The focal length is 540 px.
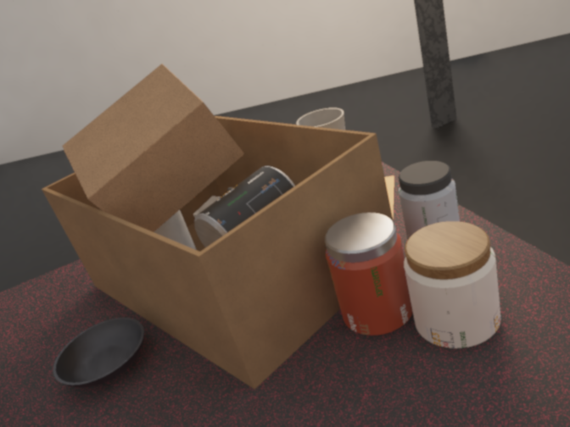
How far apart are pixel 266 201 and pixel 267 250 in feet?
0.30

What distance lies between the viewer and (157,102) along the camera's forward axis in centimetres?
66.8

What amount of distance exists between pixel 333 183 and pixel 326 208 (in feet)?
0.09

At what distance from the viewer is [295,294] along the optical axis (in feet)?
1.87

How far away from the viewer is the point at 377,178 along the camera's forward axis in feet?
2.06

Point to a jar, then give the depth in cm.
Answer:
[453,284], 48.3 cm

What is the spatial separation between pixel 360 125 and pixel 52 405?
2.38 metres

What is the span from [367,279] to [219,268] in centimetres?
14.7

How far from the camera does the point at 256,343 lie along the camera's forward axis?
1.790 ft

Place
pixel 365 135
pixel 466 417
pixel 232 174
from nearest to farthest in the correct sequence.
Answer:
pixel 466 417 → pixel 365 135 → pixel 232 174

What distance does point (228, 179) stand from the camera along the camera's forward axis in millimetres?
901

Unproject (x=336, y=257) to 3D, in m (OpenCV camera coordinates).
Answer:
(0.052, 0.045, 0.538)

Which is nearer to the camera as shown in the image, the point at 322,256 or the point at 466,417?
the point at 466,417

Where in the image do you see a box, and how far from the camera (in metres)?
(151, 152), 0.622 metres

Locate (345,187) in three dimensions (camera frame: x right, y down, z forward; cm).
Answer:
(6.7, -2.9, 59.4)

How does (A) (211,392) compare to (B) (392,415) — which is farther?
(A) (211,392)

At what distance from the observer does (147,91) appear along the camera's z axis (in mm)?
697

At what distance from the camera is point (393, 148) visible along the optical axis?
2.46 metres

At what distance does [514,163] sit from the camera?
80.56 inches
